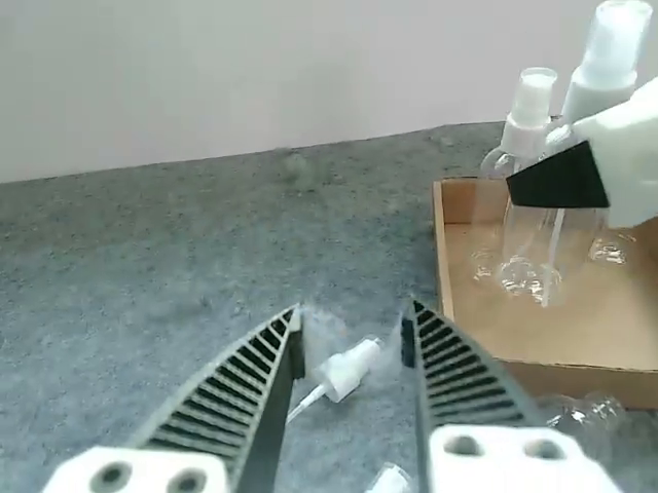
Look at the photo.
how far between the point at <265, 174> and the box seen at <547, 312> 27.0 centimetres
Work out how far the box seen at <547, 312> is from the camera's viewpoint. 29.4 centimetres
Camera-to-point at <272, 217> range? 39.3 centimetres
